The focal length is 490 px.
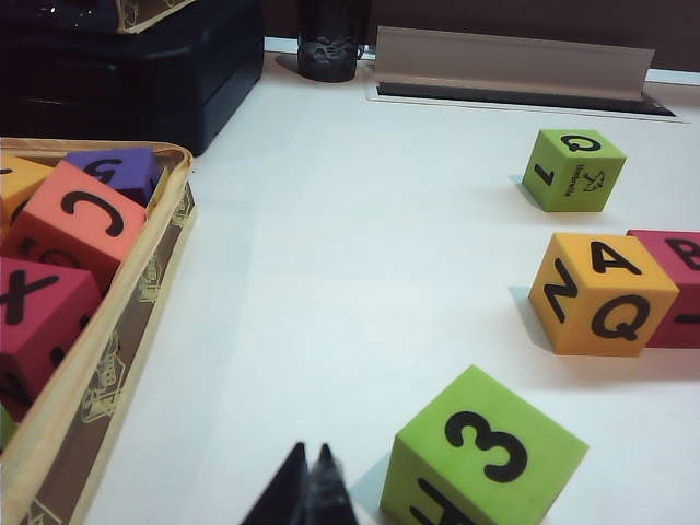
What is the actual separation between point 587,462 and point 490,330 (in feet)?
0.283

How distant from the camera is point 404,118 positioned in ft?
1.782

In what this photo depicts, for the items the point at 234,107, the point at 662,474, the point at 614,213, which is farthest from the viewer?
the point at 234,107

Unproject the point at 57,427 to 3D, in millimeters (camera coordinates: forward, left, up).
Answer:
(169, 103, -55)

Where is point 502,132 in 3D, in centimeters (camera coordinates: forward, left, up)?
(53.5, -15.4, 14.1)

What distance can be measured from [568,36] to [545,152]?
363mm

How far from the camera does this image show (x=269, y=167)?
16.95 inches

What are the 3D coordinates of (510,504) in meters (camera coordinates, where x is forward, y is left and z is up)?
(0.159, -0.048, -0.077)

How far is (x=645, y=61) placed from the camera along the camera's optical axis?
0.664m

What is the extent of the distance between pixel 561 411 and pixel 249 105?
43.4cm

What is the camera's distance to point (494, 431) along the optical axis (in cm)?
18.0

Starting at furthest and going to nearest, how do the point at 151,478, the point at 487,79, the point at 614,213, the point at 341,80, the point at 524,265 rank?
the point at 487,79
the point at 341,80
the point at 614,213
the point at 524,265
the point at 151,478

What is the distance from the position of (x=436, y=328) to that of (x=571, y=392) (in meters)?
0.078

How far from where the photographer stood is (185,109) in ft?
1.315

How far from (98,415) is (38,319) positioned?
0.153 feet

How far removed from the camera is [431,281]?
1.070 feet

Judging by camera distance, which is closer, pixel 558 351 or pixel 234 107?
pixel 558 351

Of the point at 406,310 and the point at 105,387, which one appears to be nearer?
the point at 105,387

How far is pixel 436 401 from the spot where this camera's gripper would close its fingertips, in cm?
10.3

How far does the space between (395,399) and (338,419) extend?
3.1 centimetres

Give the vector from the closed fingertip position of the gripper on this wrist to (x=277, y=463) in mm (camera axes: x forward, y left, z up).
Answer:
(123, 27, -49)

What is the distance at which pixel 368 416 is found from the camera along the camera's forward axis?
24.0 centimetres

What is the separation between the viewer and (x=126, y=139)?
0.400m

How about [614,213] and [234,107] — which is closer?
[614,213]

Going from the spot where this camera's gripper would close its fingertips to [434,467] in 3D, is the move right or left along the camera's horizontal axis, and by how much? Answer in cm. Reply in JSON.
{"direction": "right", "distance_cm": 3.5}

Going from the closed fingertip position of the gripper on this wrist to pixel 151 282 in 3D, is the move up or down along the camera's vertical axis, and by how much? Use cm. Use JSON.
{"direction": "up", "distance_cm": 2.8}

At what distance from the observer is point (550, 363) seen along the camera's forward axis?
0.278 meters
